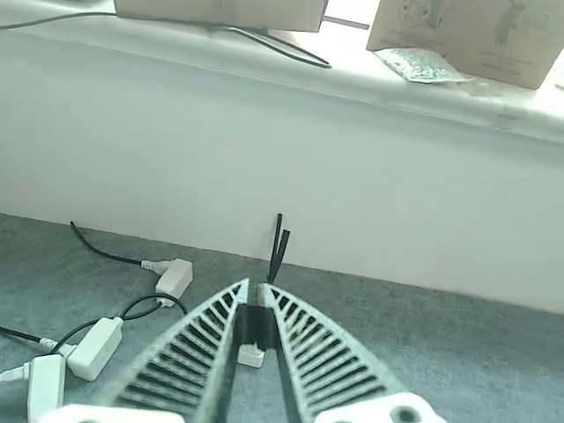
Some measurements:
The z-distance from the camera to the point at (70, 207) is 49.7 centimetres.
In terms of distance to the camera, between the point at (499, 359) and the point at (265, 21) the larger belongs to the point at (499, 359).
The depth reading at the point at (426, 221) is 46.5 centimetres.
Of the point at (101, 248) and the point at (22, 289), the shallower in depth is the point at (22, 289).
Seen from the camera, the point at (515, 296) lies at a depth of 52.4 centimetres.
